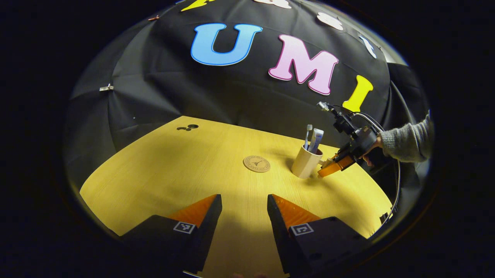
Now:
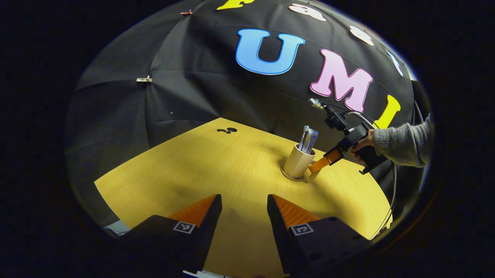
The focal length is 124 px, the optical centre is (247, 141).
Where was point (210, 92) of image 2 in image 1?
[168, 91]
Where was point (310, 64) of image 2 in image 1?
[268, 50]
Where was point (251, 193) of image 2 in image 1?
[213, 189]
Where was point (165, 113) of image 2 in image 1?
[128, 119]
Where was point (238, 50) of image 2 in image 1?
[193, 46]
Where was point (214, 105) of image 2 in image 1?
[175, 104]
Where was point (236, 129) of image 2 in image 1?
[197, 126]
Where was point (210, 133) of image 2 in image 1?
[171, 131]
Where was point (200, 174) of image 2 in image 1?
[159, 175]
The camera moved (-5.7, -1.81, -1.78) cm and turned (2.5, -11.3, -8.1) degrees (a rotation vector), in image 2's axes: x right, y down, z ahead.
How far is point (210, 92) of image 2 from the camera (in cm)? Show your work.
In image 1: (168, 91)
Lens distortion: too large to triangulate
Depth ≈ 60.4 cm
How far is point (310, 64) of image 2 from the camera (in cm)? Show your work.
In image 1: (268, 50)
Lens distortion: too large to triangulate
Depth ≈ 42.0 cm
